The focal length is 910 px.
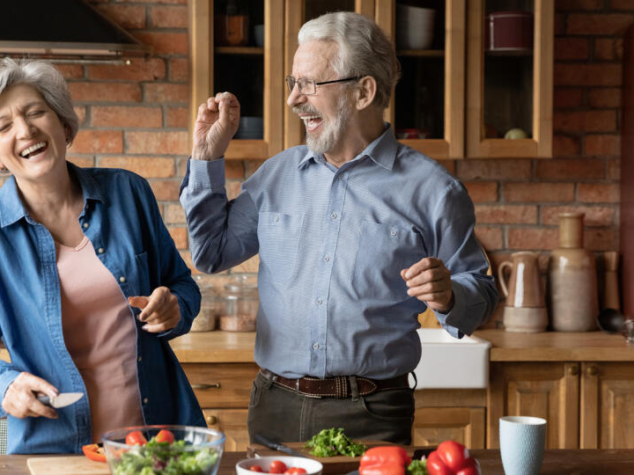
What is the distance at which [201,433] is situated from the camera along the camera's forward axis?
1283 mm

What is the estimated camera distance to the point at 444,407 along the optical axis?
2.89m

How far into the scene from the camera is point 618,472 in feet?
5.17

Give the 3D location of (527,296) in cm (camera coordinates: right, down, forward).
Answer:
(76, 21, 332)

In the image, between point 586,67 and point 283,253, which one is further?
point 586,67

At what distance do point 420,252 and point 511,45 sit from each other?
143cm

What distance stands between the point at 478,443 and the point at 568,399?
1.07 feet

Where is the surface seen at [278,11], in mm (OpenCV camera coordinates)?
(-128, -752, 3021)

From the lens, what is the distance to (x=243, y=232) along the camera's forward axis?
210 cm

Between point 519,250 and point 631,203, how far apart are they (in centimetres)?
43

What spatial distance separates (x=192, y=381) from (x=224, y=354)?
0.43 feet

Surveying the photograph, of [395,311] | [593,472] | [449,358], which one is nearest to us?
[593,472]

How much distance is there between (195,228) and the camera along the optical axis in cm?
204

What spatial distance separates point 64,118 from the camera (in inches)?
72.9

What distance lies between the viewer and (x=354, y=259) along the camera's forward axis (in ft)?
6.31

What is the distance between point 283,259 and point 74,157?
1.53 metres

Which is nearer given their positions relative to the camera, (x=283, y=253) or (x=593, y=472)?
(x=593, y=472)

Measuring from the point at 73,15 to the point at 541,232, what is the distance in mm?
1876

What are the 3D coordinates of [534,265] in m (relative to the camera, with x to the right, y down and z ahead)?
(0.79, 0.10, 3.33)

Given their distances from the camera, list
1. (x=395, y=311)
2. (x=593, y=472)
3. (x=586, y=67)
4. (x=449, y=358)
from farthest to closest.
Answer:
(x=586, y=67), (x=449, y=358), (x=395, y=311), (x=593, y=472)

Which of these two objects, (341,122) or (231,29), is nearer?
(341,122)

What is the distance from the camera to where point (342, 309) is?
6.26ft

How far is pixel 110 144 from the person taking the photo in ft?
10.7
